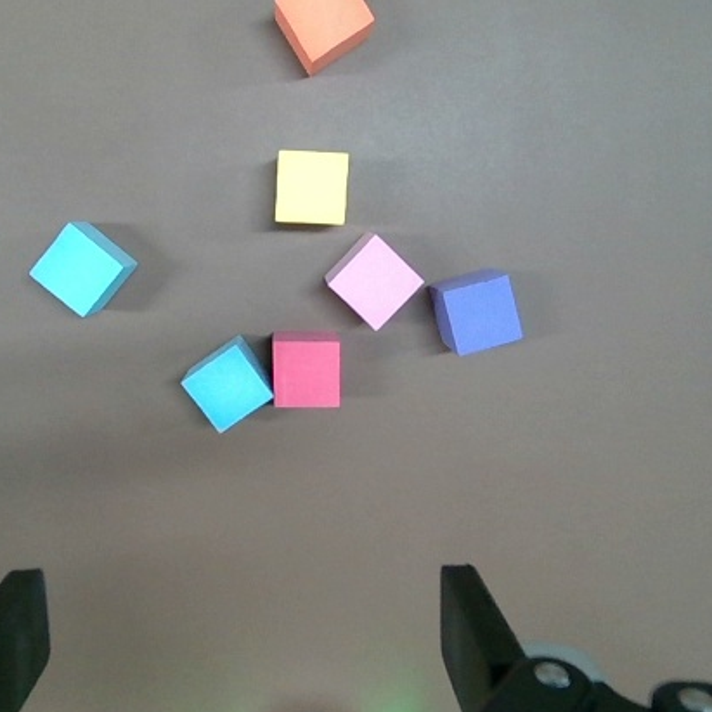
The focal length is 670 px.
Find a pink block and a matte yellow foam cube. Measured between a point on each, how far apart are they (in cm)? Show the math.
Pink block: at (373, 278), depth ≈ 57.7 cm
Matte yellow foam cube: at (310, 198), depth ≈ 56.8 cm
Gap in the image plane ≈ 8.6 cm
Depth gap = 57.7 - 56.8 = 0.9 cm
Straight-line distance = √(gap in the image plane² + depth gap²) = √(8.6² + 0.9²) = 8.6 cm
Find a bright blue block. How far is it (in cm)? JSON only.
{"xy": [477, 304], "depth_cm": 57.9}
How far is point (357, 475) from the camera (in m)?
0.670
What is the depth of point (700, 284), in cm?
63.6
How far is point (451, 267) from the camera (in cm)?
63.6
